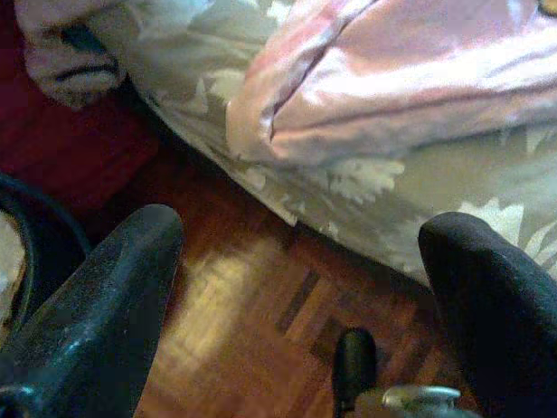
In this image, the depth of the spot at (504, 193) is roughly 27.2 cm.
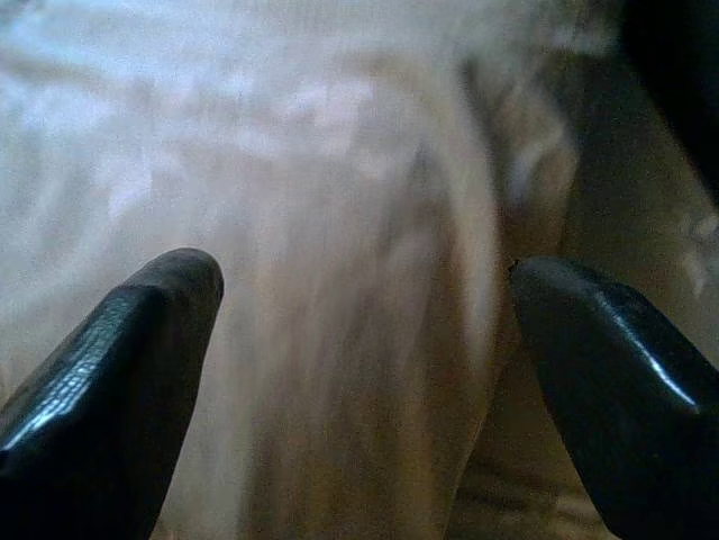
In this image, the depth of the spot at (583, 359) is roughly 7.4 cm.
